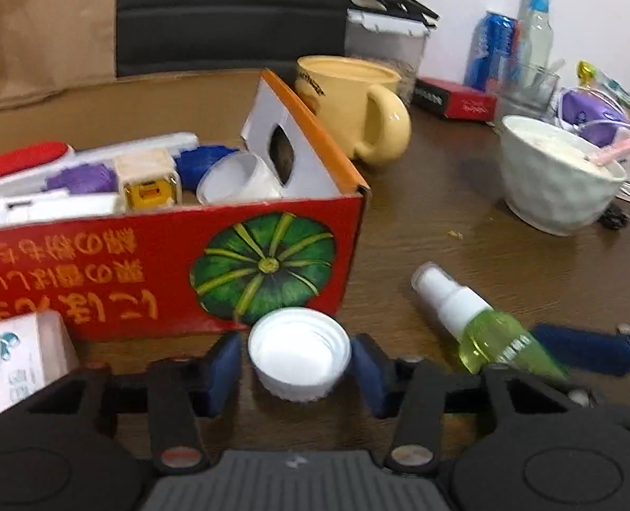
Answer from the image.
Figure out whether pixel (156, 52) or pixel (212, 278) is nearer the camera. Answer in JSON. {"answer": "pixel (212, 278)"}
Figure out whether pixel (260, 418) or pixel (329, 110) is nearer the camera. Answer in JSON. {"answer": "pixel (260, 418)"}
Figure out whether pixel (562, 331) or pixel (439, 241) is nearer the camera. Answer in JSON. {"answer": "pixel (562, 331)"}
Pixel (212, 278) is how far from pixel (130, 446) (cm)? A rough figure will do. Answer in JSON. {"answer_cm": 7}
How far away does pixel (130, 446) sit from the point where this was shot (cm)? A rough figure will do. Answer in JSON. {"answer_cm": 12}
